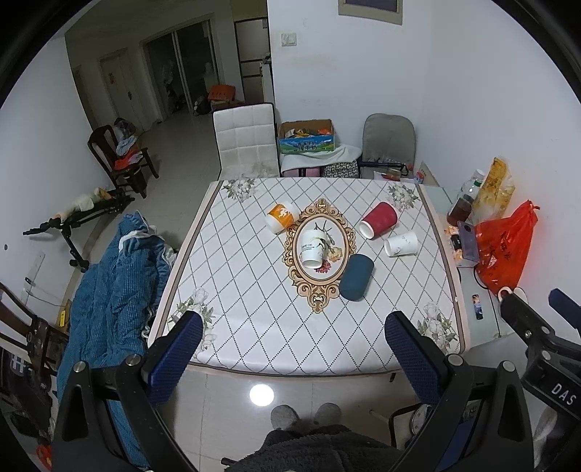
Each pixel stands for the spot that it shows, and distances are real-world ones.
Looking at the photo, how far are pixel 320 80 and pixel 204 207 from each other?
110.1cm

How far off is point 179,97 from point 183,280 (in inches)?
214.45

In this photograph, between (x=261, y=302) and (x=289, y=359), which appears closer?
(x=289, y=359)

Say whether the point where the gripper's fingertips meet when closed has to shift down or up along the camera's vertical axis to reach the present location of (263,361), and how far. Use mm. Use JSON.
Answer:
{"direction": "down", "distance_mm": 237}

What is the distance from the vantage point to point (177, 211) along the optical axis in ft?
6.428

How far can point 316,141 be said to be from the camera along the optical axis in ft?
4.150

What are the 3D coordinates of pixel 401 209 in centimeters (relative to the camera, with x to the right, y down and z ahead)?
(40.8, -14.3, 75.6)

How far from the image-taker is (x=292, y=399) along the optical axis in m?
1.007

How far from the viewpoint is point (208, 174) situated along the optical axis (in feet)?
7.545

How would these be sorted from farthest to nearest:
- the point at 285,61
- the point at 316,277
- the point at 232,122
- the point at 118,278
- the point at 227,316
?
the point at 232,122
the point at 285,61
the point at 118,278
the point at 316,277
the point at 227,316

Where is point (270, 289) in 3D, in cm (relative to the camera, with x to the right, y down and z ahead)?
(-6.2, 11.2, 59.7)

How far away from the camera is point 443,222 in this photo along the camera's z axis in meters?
0.718

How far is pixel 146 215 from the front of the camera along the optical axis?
77.73 inches

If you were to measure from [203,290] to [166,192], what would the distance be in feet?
6.859

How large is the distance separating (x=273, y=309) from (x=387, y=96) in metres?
1.467

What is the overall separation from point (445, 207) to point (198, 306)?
991 mm

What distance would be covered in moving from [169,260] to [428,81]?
1966mm

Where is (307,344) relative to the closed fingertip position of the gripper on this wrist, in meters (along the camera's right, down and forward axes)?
(0.035, 0.200, 0.372)

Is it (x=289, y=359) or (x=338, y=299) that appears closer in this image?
(x=289, y=359)

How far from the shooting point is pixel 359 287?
530mm

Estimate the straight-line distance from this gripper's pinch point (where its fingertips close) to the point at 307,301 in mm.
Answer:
455

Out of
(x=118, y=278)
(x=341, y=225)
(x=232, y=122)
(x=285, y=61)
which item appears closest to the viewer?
(x=341, y=225)

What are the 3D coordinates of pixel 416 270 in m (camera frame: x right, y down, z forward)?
(0.377, 0.069, 0.602)

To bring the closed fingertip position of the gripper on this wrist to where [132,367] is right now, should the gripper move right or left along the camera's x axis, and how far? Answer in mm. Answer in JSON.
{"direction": "left", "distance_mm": 63}

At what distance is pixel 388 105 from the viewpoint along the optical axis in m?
1.176

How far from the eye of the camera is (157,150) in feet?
9.534
